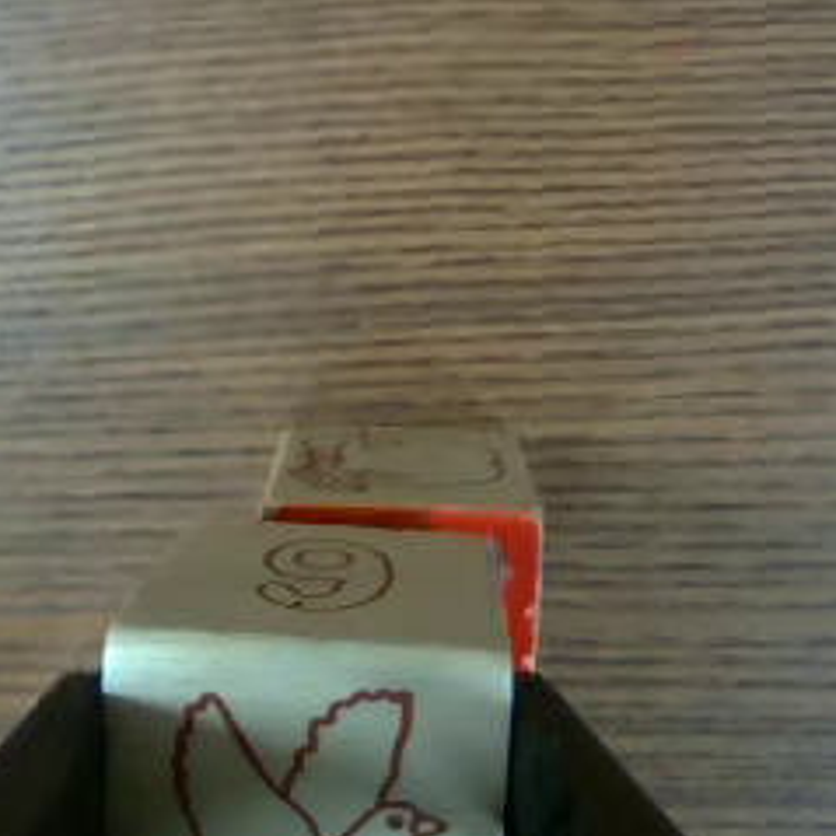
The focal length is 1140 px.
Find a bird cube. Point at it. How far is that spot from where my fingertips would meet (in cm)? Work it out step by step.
Where the fingertips would meet: at (305, 727), depth: about 9.5 cm
Bird cube: at (306, 666), depth: about 8.3 cm
Forward = object depth - fingertip depth = 8.3 - 9.5 = -1.2 cm
Right of the fingertips: about 0.0 cm
Down from the fingertips: about -0.9 cm
Total distance = sqrt(forward^2 + right^2 + down^2) = sqrt((-1.2)^2 + 0.0^2 + (-0.9)^2) = 1.5 cm
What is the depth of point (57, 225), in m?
0.145
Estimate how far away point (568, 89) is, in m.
0.137
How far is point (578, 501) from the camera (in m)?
0.147
